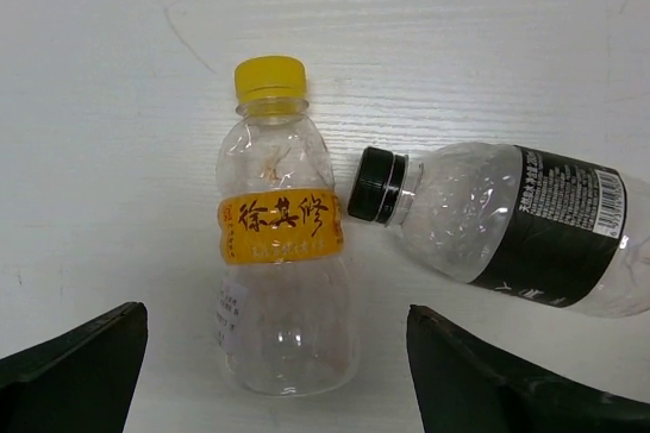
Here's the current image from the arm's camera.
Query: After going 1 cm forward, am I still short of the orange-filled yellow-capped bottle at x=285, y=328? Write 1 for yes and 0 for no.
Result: 1
